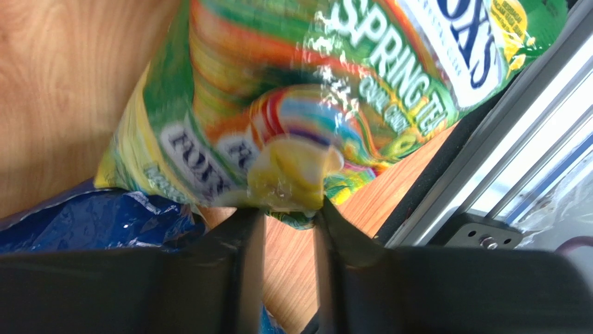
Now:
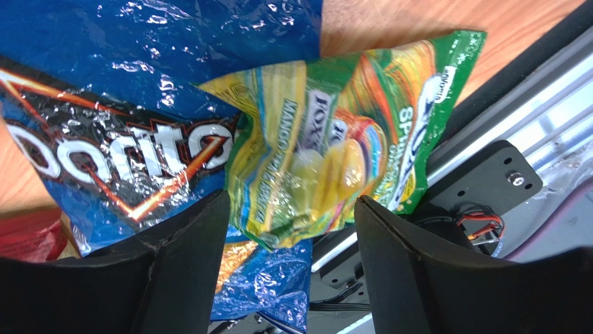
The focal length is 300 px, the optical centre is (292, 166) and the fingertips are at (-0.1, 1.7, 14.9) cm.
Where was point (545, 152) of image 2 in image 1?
[514, 204]
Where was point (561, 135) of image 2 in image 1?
[523, 187]
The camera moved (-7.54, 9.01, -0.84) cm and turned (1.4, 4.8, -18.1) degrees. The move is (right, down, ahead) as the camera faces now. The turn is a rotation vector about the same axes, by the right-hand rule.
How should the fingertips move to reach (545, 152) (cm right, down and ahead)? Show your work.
In image 1: (514, 204)
Lens distortion: small
With the camera's turn undone = (514, 204) rotated by (-1.4, -4.8, 18.1) degrees = (457, 269)
Parallax in y = 269 - 152 = 117 px
Pixels from centre = 269 - 166 = 103 px
Depth = (focal length * move down - pixels from centre * move ahead) / parallax = (300 * 9.01 - 103 * (-0.84)) / 117 = (2703 - (-86.52)) / 117 = 2789.52 / 117 = 23.8 cm
Right of the camera ≈ 20.4 cm
Down from the camera ≈ -1.1 cm
Offset = (right, down, depth) - fingertips = (20.4, -1.1, 23.8) - (-0.1, 1.7, 14.9) = (20.5, -2.8, 8.9) cm
Between the fingers? no
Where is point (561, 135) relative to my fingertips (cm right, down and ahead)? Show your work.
In image 1: (523, 187)
Lens distortion: small
With the camera's turn undone = (523, 187) rotated by (-1.4, -4.8, 18.1) degrees = (469, 256)
Parallax in y = 256 - 135 = 121 px
Pixels from centre = 256 - 166 = 90 px
Depth = (focal length * move down - pixels from centre * move ahead) / parallax = (300 * 9.01 - 90 * (-0.84)) / 121 = (2703 - (-75.6)) / 121 = 2778.6 / 121 = 23.0 cm
Right of the camera ≈ 21.0 cm
Down from the camera ≈ -2.4 cm
Offset = (right, down, depth) - fingertips = (21.0, -2.4, 23.0) - (-0.1, 1.7, 14.9) = (21.1, -4.1, 8.1) cm
Between the fingers? no
